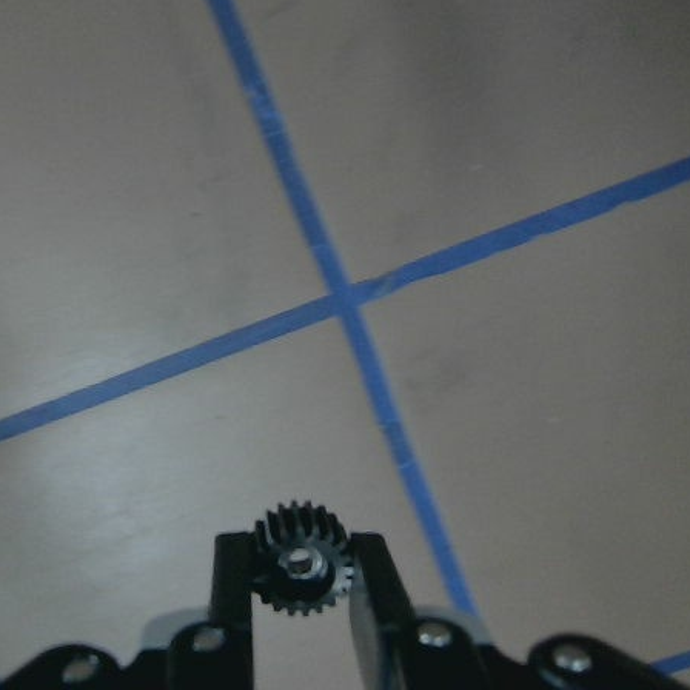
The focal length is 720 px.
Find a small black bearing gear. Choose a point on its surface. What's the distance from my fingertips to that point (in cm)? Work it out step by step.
Where the fingertips would meet: at (299, 578), depth ≈ 16.0 cm
Small black bearing gear: at (302, 547), depth ≈ 14.5 cm
Forward = object depth - fingertip depth = 14.5 - 16.0 = -1.5 cm
Right of the fingertips ≈ 0.0 cm
Down from the fingertips ≈ -1.2 cm
Total distance = √(forward² + right² + down²) = √((-1.5)² + 0.0² + (-1.2)²) = 1.9 cm
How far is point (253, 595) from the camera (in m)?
0.130
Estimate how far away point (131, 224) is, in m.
0.307
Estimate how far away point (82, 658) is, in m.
0.107
